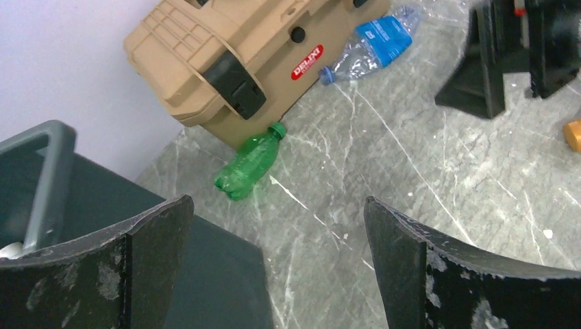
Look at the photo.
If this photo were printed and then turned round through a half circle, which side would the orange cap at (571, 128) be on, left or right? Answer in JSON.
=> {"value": "left"}
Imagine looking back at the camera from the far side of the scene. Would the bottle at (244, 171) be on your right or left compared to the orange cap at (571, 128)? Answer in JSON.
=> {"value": "right"}
